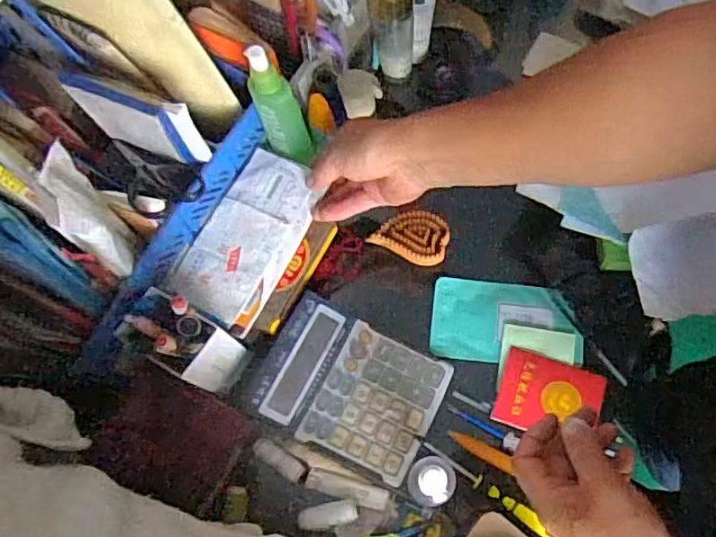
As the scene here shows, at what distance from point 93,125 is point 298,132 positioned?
0.617ft

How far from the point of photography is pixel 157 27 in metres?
0.495

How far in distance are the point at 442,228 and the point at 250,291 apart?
21.4cm

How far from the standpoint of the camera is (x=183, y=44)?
51.1 centimetres

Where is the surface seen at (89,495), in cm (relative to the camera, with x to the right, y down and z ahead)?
(-17.5, 15.2, 41.5)

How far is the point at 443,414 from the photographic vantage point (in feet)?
1.904

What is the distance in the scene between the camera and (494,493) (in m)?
0.537

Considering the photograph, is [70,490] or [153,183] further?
[153,183]

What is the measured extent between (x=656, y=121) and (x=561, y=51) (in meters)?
0.436

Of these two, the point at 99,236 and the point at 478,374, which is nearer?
the point at 99,236

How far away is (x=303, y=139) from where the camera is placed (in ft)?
1.976

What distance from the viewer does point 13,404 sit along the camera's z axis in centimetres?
47.0

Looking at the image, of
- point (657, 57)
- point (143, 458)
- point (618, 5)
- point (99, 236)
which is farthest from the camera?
point (618, 5)

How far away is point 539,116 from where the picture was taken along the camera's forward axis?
0.391 m

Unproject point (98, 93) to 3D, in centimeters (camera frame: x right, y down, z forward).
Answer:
(-21.1, -14.4, 52.2)

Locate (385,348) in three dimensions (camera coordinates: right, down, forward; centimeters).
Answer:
(3.1, 8.3, 59.9)

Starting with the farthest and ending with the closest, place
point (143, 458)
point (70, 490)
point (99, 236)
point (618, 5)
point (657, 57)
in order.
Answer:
point (618, 5) → point (143, 458) → point (99, 236) → point (70, 490) → point (657, 57)

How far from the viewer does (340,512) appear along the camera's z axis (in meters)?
0.548

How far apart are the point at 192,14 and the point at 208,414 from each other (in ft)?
1.263

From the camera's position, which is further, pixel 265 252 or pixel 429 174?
pixel 265 252

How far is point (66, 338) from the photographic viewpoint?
1.703ft

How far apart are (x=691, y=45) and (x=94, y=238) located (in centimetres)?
43.4

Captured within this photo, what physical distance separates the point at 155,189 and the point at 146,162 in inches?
1.76
